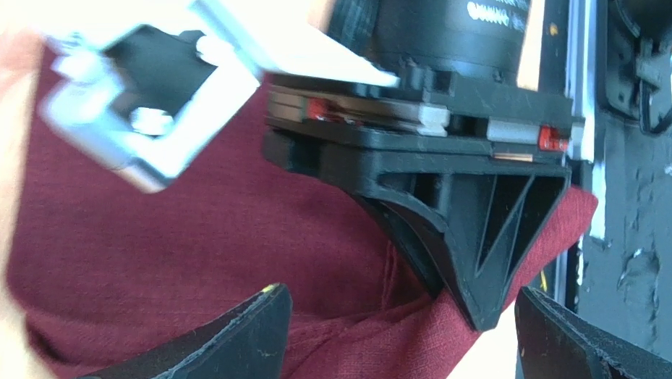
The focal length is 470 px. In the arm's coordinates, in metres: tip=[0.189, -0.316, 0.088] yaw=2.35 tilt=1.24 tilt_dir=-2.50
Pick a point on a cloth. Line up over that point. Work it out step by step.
Cloth: pixel (132, 261)
Spot straight below the gripper: (346, 331)
Offset right in the picture ≈ -0.090 m
Offset up in the picture ≈ 0.023 m
Picture right, in the arm's axes = (cos(yaw), sin(yaw)) = (cos(2.35), sin(2.35)) = (-0.703, 0.711)
Picture up, in the arm's axes = (-sin(yaw), cos(yaw)) = (-0.711, -0.703)
Move = offset right * picture right + offset up * picture up = -0.090 * (-0.703, 0.711) + 0.023 * (-0.711, -0.703) = (0.047, -0.080) m
Target = tip + move = (0.189, -0.316) + (0.047, -0.080) = (0.236, -0.396) m
Distance to move = sqrt(0.047^2 + (-0.080)^2) = 0.093 m
Already lined up (within 0.02 m)? 0.093 >= 0.02, so no
